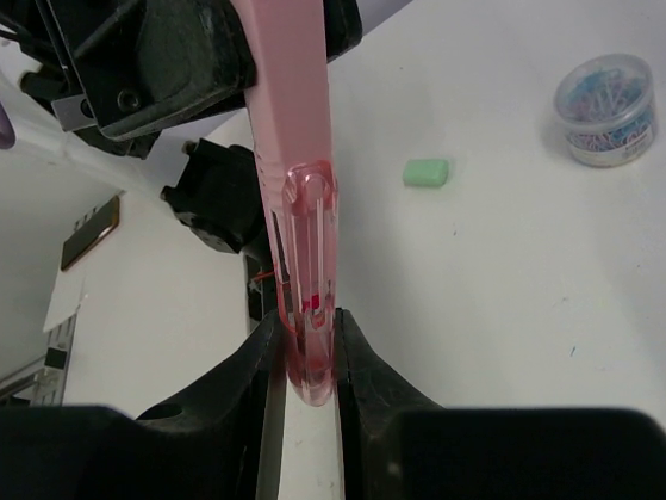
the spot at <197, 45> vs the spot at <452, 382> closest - The spot at <197, 45>
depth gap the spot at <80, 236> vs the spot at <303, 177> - 81.7 cm
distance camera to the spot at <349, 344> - 11.1 cm
